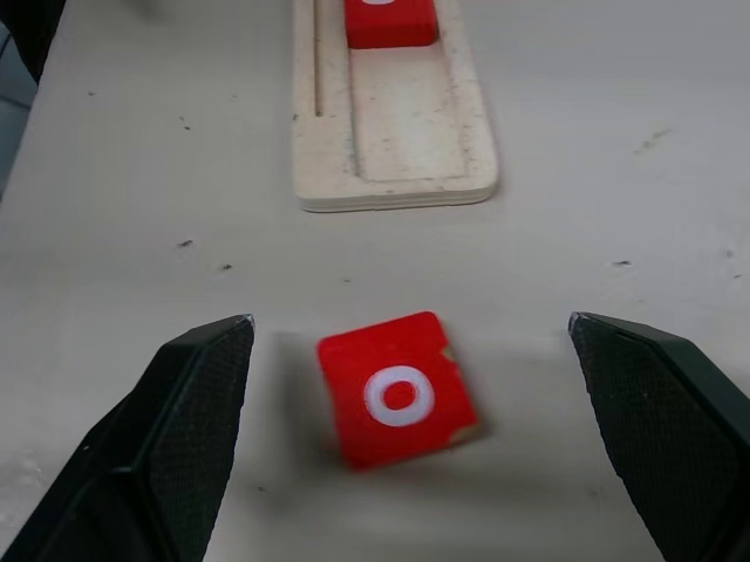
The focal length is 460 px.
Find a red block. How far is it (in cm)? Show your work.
Position in the image: (379, 24)
Edges: (346, 24), (437, 24)
Size in the image = 437 - 346 = 91 px
Physical size ≈ 3.0 cm
Distance = focal length × physical size / size in the image = 460 × 3.0 / 91 = 15.2 cm
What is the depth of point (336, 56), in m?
0.150
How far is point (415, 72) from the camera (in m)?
0.147
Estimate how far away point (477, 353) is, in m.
0.106
